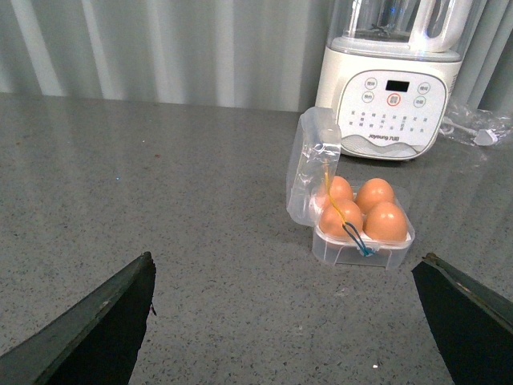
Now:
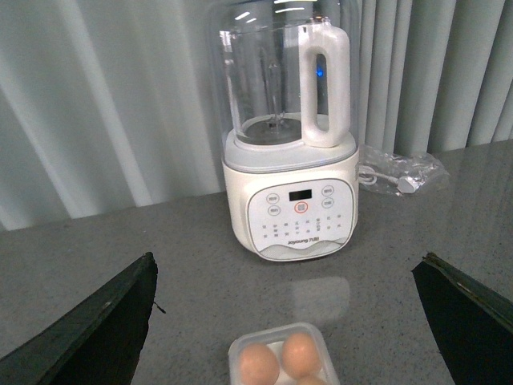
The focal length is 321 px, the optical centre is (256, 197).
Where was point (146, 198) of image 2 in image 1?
[229, 99]
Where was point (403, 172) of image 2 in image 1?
[485, 125]
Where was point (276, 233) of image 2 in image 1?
[361, 122]
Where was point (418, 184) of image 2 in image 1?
[498, 137]
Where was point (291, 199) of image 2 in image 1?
[387, 88]
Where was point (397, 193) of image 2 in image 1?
[473, 144]
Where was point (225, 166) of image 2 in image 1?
[330, 50]
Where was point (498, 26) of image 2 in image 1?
out of view
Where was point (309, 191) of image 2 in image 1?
[407, 84]
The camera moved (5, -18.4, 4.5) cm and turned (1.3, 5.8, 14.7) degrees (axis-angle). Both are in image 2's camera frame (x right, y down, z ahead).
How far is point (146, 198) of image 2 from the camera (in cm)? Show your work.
Same point in image 1: (229, 99)
Lens distortion: small
Without the rotation = (229, 99) rotated by (-1.3, -5.8, -14.7) degrees = (173, 120)
Disparity in y = 120 - 198 = -78 px
Pixels from centre = 120 - 197 = -77 px
Depth = (focal length * move down - pixels from centre * move ahead) / disparity = (321 * (-18.4) - (-77) * 4.5) / (-78) = (-5906.4 - (-346.5)) / (-78) = -5559.9 / (-78) = 71.3 cm
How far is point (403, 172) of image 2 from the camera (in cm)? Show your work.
Same point in image 1: (485, 125)
Lens distortion: small
Without the rotation = (485, 125) rotated by (-1.3, -5.8, -14.7) degrees = (416, 89)
Disparity in y = 89 - 172 = -83 px
Pixels from centre = 89 - 197 = -108 px
Depth = (focal length * move down - pixels from centre * move ahead) / disparity = (321 * (-18.4) - (-108) * 4.5) / (-83) = (-5906.4 - (-486)) / (-83) = -5420.4 / (-83) = 65.3 cm
